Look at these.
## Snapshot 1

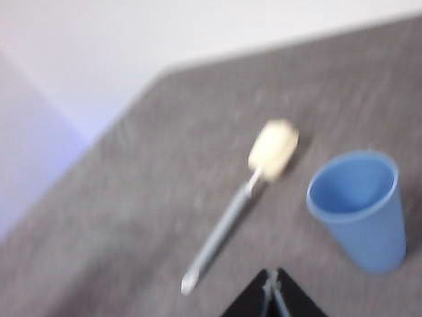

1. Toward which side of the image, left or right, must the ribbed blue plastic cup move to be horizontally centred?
left
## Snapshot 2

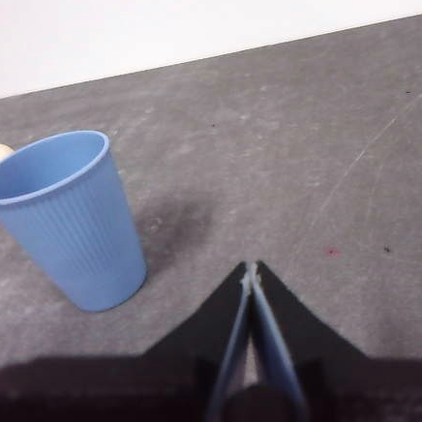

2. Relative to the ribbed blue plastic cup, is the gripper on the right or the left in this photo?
right
